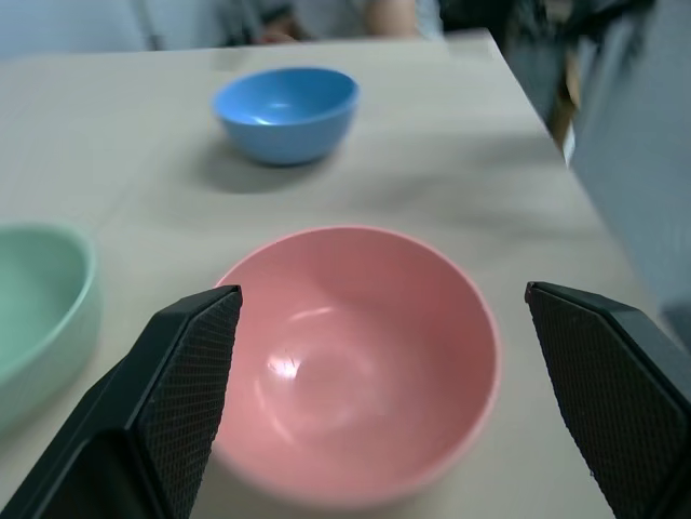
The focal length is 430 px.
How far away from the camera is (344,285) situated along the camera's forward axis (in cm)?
25.9

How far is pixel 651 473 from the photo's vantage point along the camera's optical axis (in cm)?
6.2

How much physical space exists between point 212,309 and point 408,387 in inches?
6.41

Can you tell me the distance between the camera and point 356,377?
0.234 meters

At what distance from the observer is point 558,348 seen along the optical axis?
8.8 centimetres

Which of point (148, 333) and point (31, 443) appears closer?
point (148, 333)

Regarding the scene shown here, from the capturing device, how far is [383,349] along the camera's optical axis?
242 millimetres

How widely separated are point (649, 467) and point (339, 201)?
0.323m

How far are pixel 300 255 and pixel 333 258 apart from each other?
1.9 cm

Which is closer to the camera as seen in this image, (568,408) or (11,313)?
(568,408)

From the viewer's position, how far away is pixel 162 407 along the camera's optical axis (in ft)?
0.201

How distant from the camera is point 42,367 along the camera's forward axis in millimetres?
208

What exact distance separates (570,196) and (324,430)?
288 millimetres

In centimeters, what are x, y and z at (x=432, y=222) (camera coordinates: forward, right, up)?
(34.3, 7.0, 3.1)

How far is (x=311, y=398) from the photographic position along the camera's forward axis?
0.743ft

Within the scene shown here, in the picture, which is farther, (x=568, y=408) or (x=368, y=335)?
(x=368, y=335)

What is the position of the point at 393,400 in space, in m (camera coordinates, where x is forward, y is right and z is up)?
(0.221, 0.025, -0.073)

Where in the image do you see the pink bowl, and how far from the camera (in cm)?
(355, 356), 24.2 cm
